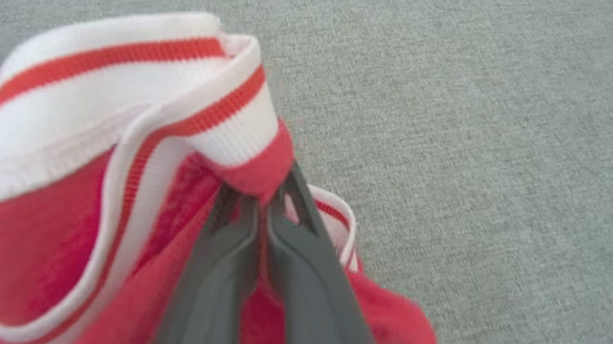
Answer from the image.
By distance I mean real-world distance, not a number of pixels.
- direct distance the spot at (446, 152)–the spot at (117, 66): 12.3 cm
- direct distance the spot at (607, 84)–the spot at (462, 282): 11.7 cm
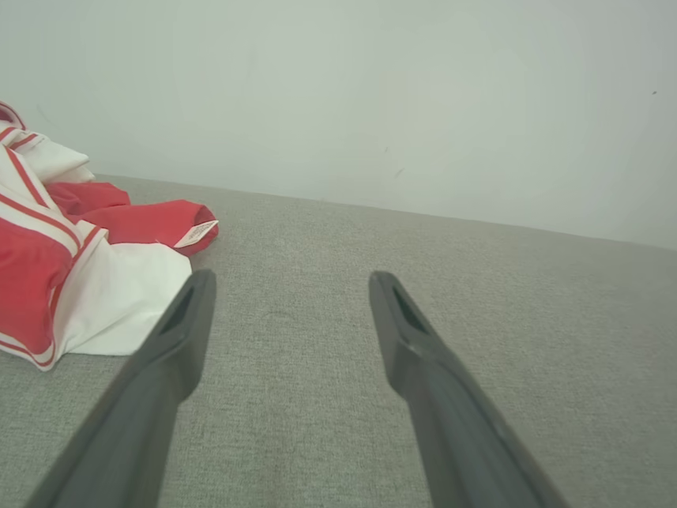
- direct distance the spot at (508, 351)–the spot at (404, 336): 23.8 cm
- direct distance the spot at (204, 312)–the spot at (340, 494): 14.3 cm
